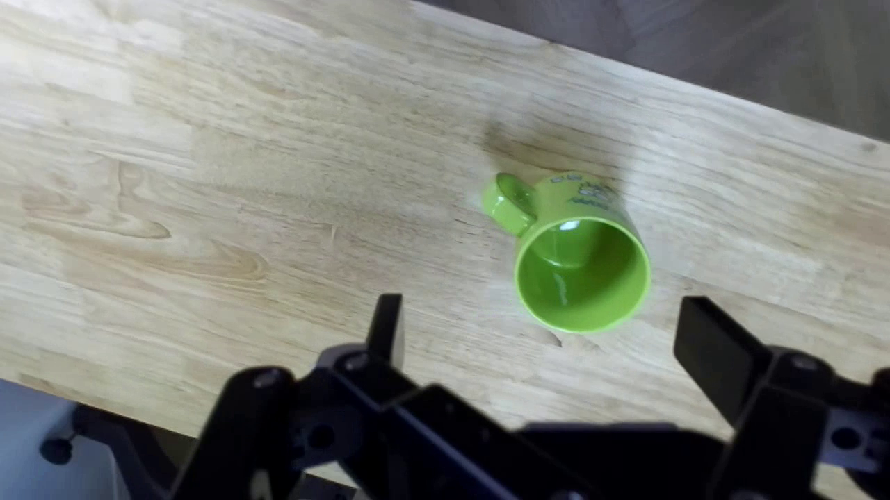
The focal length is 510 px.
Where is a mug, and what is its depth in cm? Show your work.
Location: (582, 271)
Endpoints: (544, 179), (605, 328)
Span in pixels = sqrt((605 - 544)^2 + (328 - 179)^2) = 161 px
Physical span ≈ 11.7 cm
Depth = focal length * physical span / span in pixels = 510 * 11.7 / 161 = 37.1 cm
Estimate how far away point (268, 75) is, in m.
0.392
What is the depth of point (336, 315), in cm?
48.2
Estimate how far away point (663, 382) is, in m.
0.464
